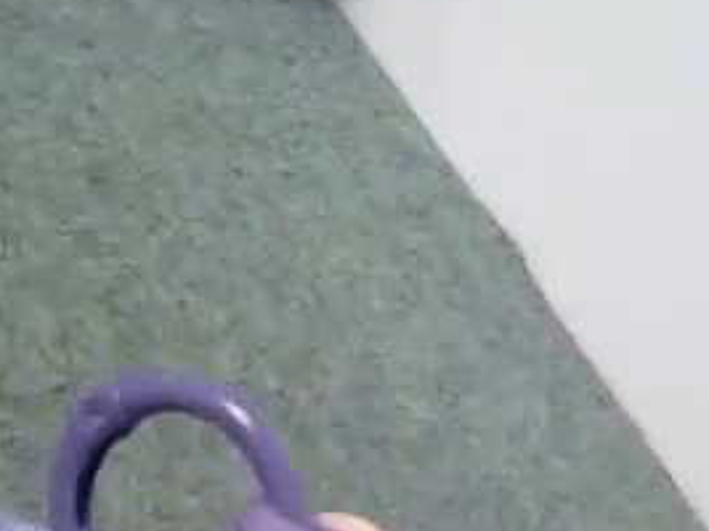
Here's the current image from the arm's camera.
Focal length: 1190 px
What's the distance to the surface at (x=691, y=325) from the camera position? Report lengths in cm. 50.6cm
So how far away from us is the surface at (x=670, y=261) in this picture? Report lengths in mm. 511mm
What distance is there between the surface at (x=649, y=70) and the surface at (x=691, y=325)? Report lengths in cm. 11.0cm
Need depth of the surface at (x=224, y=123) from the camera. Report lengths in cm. 52.6cm
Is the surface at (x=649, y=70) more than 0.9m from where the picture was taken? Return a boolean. false
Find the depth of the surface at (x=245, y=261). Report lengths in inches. 18.7in
